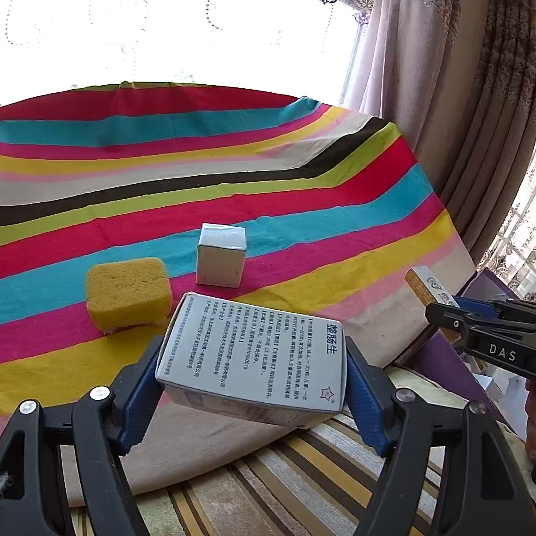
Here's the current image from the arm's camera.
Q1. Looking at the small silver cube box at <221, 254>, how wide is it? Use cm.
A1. Maybe 4.0 centimeters.

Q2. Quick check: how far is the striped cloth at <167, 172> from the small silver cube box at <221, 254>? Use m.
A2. The distance is about 0.274 meters.

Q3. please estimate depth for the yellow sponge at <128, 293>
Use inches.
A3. Around 7.2 inches.

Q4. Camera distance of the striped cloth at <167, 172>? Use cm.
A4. Around 42.2 centimeters.

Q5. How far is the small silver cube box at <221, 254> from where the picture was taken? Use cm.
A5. Estimated at 22.2 centimeters.

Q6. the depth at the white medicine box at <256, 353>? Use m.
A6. Its depth is about 0.093 meters.

